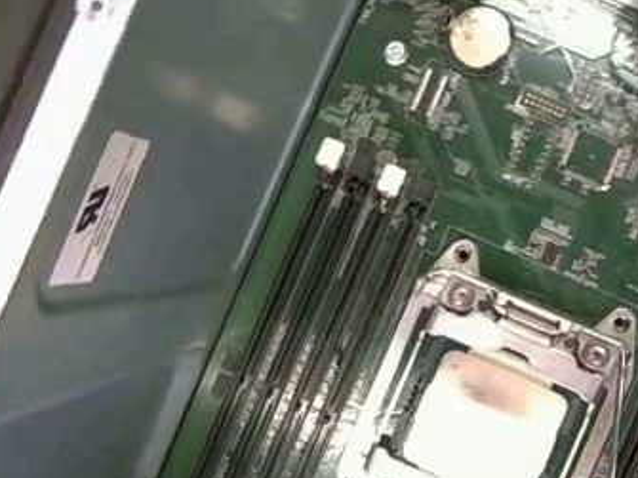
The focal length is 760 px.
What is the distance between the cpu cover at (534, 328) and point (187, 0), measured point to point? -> About 153 mm
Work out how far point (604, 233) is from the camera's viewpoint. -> About 234 mm
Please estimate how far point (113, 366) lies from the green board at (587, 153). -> About 155 mm
